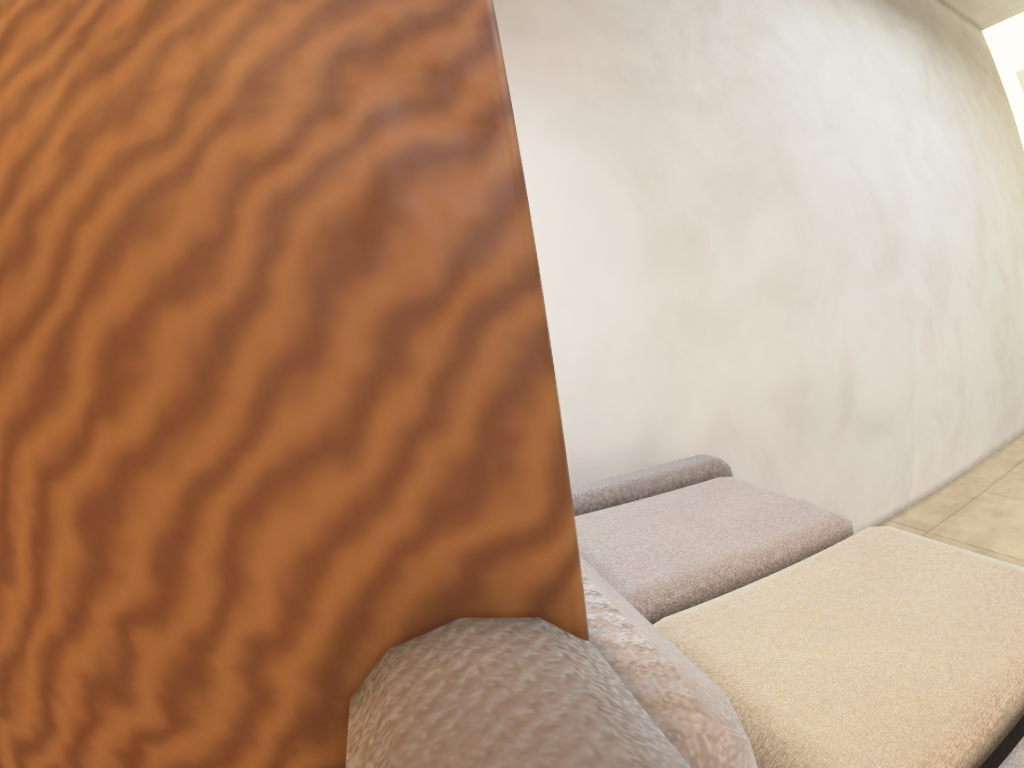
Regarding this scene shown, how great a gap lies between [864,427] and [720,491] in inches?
46.91

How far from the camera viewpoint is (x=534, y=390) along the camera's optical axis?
249 mm

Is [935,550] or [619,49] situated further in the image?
[619,49]

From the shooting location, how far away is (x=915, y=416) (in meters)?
1.914

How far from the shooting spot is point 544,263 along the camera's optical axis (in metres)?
1.477

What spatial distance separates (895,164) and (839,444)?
1.423 metres

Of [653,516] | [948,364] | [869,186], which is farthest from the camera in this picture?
[948,364]

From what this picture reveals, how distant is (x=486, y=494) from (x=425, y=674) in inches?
3.61

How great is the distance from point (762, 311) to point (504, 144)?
168.3 centimetres

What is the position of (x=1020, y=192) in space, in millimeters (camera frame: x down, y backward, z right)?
(-1421, -2283, 3773)

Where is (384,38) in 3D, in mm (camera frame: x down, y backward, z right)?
(-183, -224, -67)

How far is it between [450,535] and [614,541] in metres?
0.817

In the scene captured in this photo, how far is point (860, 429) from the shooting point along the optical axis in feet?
5.944

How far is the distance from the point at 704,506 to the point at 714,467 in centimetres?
30.5

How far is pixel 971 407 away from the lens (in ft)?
6.769

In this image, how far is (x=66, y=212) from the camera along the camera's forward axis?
0.621 feet

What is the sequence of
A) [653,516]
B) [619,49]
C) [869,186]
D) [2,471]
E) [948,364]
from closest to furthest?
[2,471] → [653,516] → [619,49] → [869,186] → [948,364]

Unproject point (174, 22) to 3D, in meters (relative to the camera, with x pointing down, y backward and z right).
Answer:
(-0.204, -0.195, -0.191)

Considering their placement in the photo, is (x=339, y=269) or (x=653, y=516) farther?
(x=653, y=516)

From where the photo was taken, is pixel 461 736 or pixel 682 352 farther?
pixel 682 352

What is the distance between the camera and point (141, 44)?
19.1 centimetres

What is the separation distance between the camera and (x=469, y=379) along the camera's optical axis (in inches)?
9.53

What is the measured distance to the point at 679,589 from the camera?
2.515 feet
